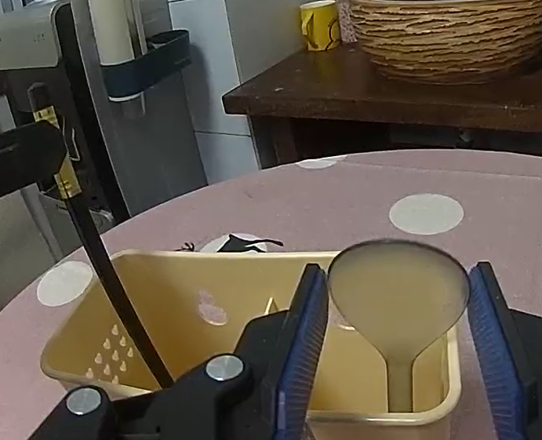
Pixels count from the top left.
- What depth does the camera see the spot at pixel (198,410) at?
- Roughly 7.6 cm.
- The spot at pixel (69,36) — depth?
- Close to 75.2 cm.
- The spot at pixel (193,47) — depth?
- The depth is 94.9 cm.
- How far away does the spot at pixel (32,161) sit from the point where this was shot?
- It's roughly 14.1 cm from the lens.
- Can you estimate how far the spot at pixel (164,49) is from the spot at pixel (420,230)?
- approx 61.2 cm
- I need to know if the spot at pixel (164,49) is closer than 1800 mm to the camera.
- Yes
